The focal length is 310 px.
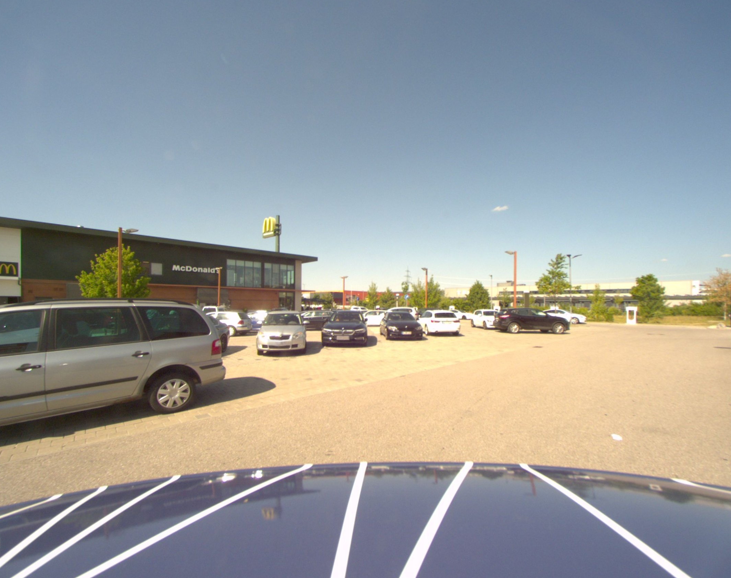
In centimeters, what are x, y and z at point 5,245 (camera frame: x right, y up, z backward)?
(-3288, 392, -2864)

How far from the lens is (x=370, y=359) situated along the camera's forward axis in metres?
10.2

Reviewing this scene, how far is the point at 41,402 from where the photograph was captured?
3.68 meters

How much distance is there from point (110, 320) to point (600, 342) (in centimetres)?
1823

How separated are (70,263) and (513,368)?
135 ft

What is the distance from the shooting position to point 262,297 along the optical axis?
44.9 m

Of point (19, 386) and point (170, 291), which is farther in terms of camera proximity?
point (170, 291)

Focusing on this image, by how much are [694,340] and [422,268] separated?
75.6 ft

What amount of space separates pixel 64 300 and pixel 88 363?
37.7 m

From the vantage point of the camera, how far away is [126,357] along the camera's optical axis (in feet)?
14.1

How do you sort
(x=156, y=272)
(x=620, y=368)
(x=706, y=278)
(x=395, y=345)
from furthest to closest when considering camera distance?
(x=706, y=278) → (x=156, y=272) → (x=395, y=345) → (x=620, y=368)

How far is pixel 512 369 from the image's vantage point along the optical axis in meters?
8.30

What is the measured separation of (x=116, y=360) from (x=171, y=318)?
89 cm

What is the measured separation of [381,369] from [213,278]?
3780 cm

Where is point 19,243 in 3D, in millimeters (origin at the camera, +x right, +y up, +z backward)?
(-32270, 4165, -29216)

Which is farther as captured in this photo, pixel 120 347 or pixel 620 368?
pixel 620 368

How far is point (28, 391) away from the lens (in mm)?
3614

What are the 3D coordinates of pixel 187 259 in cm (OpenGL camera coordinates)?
(-2192, 357, -3852)

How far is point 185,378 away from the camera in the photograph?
4931mm

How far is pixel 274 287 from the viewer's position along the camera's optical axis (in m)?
46.1

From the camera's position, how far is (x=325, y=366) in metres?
9.23

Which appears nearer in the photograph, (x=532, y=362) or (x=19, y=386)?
(x=19, y=386)

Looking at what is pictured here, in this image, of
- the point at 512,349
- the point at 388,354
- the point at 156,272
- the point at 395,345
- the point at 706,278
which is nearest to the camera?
the point at 388,354
